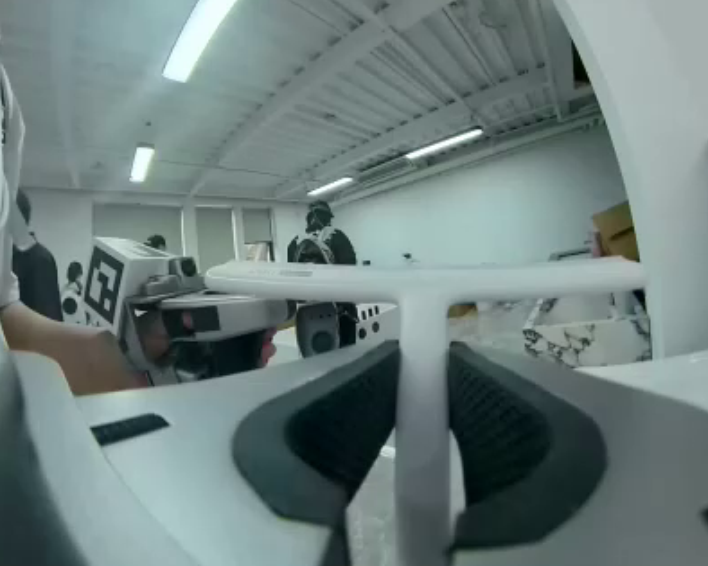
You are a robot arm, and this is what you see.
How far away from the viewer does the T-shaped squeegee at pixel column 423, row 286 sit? 0.11 metres
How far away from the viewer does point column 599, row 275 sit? 0.09 metres
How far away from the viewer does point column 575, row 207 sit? 2.97 metres
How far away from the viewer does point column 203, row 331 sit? 0.22 metres
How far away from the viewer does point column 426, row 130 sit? 2.97 metres
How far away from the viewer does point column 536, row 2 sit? 0.89 metres
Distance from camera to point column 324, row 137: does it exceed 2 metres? Yes
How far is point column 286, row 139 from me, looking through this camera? 3.27 metres
